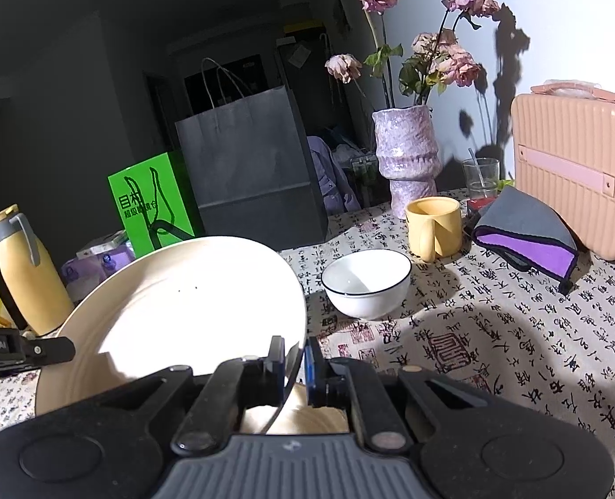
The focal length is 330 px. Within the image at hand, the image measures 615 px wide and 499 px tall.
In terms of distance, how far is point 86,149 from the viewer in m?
2.44

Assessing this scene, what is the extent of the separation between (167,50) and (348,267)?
4.50 meters

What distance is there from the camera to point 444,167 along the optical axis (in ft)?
4.15

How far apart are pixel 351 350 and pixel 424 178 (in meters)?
0.44

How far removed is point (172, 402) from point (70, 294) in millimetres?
900

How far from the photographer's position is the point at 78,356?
181mm

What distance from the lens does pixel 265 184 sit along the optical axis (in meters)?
0.66

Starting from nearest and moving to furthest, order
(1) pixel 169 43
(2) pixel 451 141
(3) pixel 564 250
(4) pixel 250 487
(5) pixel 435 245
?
(4) pixel 250 487 < (3) pixel 564 250 < (5) pixel 435 245 < (2) pixel 451 141 < (1) pixel 169 43

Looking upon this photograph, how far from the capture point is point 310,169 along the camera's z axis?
66.1cm

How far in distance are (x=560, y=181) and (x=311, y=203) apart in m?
0.48

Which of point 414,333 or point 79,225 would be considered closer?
point 414,333

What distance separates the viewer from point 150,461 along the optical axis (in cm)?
4.4

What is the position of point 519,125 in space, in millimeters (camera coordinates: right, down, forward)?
(404, -241, 502)

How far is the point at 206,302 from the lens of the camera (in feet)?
0.70

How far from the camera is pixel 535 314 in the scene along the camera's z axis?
330 mm

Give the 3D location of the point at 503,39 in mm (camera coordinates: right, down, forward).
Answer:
(496, -534, 591)

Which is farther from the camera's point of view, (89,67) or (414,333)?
(89,67)
